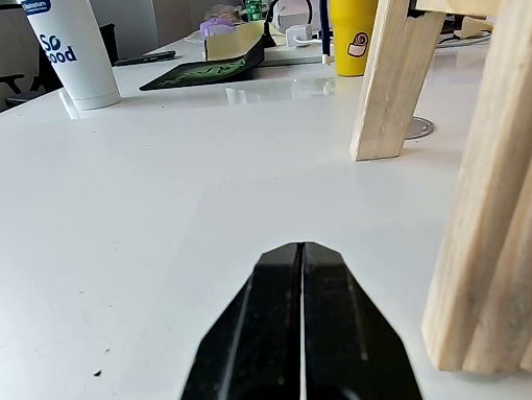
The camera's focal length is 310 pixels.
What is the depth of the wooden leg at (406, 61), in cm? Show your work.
True size ≈ 3.8 cm
Edge pixels: (370, 55), (429, 66)
Size in the image = √((429 − 370)² + (66 − 55)²) = 60 px
Depth = focal length × true size / size in the image = 310 × 3.8 / 60 = 19.6 cm
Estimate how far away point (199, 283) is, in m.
0.153
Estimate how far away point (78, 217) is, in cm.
21.5
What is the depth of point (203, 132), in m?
0.342
